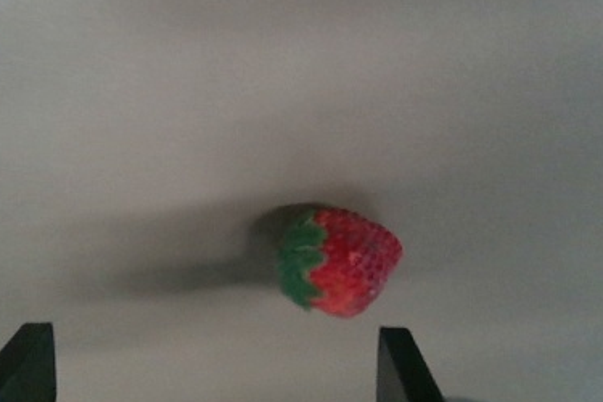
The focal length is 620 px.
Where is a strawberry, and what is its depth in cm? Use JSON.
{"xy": [340, 256], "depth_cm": 17.4}
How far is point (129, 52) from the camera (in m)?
0.178
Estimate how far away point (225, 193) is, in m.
0.194
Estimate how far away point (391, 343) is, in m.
0.139
